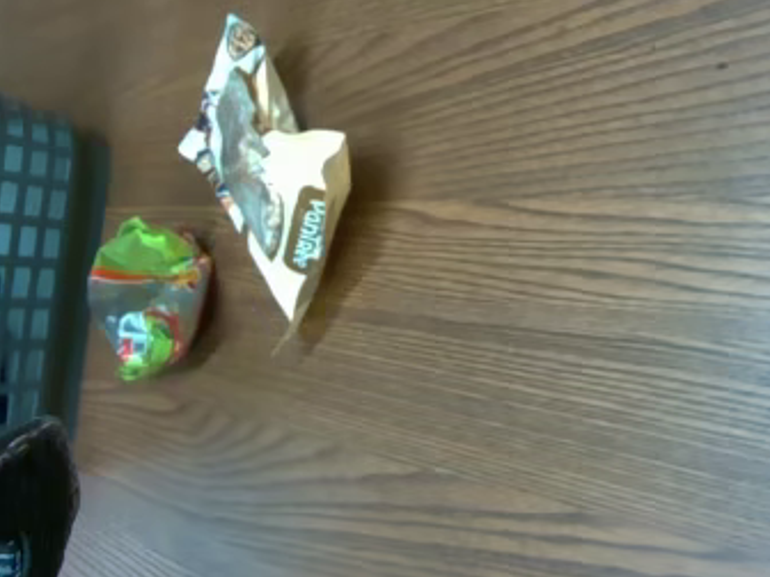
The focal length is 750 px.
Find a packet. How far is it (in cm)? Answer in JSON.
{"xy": [152, 264], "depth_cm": 58.0}
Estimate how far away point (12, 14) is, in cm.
95.0
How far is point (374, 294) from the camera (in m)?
0.49
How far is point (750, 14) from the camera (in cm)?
36.8
